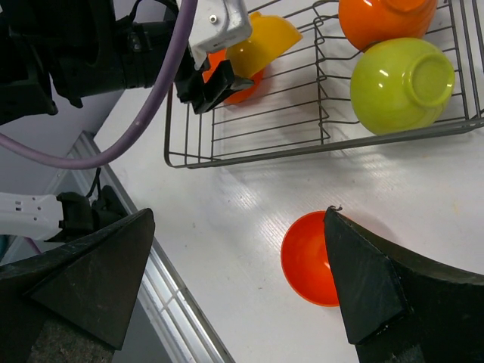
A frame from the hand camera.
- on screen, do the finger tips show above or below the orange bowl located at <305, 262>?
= above
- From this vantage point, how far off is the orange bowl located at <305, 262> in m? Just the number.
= 0.398
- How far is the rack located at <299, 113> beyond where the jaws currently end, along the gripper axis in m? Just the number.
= 0.300
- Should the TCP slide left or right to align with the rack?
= right
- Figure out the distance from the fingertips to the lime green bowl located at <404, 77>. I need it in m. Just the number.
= 0.246
